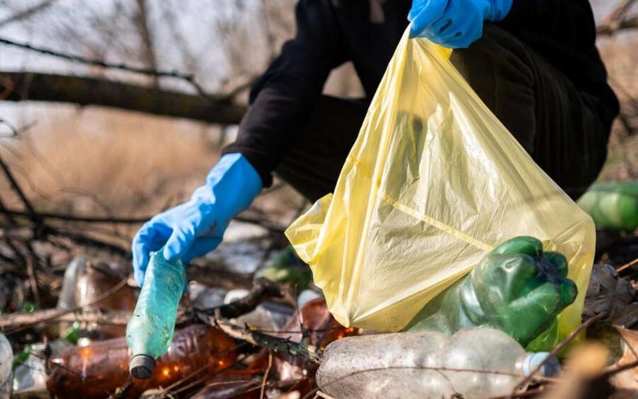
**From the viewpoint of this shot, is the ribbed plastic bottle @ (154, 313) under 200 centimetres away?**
Yes.

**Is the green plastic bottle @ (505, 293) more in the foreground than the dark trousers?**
Yes.

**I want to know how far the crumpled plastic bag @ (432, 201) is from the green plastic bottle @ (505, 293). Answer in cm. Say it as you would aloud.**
Twenty-one centimetres.

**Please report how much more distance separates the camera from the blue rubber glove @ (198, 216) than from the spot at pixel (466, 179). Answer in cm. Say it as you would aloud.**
Twenty-three centimetres.

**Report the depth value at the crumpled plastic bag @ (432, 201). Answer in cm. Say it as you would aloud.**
One hundred forty centimetres.

